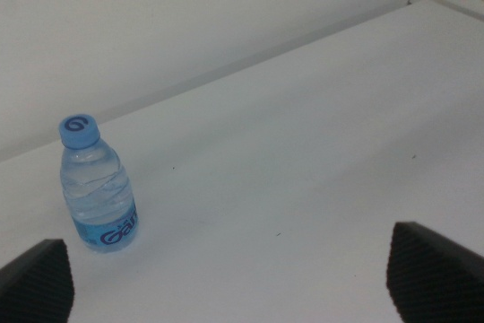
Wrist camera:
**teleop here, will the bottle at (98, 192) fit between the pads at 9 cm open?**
yes

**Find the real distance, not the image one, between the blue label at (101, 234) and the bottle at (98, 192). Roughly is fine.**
~6 cm

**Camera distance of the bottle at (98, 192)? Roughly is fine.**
39 cm from the camera.

